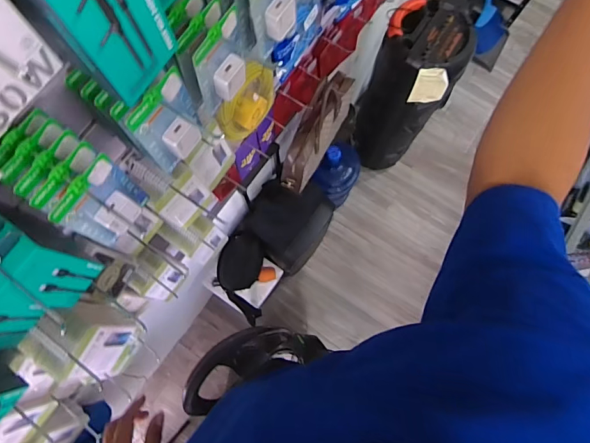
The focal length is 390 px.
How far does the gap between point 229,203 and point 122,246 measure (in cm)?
63.9

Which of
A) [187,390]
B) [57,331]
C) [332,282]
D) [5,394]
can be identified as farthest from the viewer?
[332,282]

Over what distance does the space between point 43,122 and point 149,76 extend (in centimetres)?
13.9

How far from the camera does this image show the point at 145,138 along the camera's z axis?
45.1cm

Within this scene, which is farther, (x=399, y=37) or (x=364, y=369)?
(x=399, y=37)

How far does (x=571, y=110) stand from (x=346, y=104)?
0.944 metres

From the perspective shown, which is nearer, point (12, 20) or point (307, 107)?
point (12, 20)

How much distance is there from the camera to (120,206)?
0.452 meters

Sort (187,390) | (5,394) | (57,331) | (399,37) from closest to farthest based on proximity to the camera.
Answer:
(5,394) → (57,331) → (187,390) → (399,37)

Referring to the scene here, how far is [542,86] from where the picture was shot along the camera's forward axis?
392 millimetres

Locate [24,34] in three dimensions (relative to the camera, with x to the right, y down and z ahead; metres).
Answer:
(-0.196, -0.135, 0.280)

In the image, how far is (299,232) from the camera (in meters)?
1.415

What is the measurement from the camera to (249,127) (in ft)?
2.870

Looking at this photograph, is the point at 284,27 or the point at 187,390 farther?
the point at 187,390

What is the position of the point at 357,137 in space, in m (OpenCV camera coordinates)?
(0.297, -0.405, 1.902)

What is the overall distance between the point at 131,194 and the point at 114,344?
0.300 m

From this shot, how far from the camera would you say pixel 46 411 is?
656 mm

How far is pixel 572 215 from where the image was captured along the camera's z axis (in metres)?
1.256

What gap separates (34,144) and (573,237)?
4.493 ft

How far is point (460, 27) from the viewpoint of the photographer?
1.216 m

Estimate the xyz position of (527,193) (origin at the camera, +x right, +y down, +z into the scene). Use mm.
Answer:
(217, -26, 373)

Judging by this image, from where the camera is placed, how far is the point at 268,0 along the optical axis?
0.506m

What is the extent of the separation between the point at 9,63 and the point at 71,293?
12.24 inches
